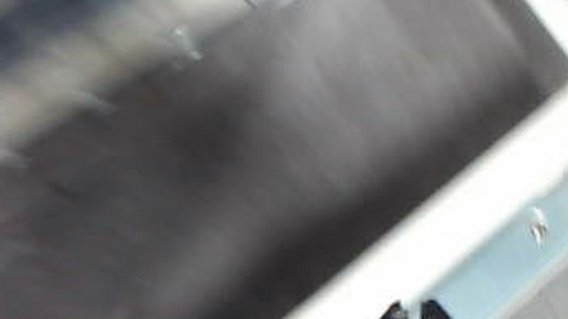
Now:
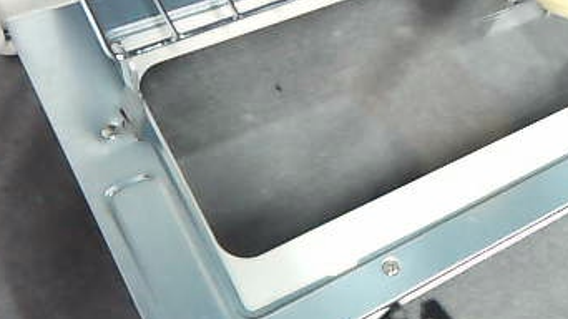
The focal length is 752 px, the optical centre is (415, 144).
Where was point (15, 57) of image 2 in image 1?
out of view
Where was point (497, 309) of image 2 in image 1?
out of view
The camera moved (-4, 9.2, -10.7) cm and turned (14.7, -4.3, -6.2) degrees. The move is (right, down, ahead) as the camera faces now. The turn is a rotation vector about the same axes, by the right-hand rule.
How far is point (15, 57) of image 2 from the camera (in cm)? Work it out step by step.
Same point in image 1: out of view, so can't triangulate
Depth by eye ≈ 32.4 cm
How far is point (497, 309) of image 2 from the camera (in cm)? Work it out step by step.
Same point in image 1: out of view, so can't triangulate
Depth by eye ≈ 33.1 cm
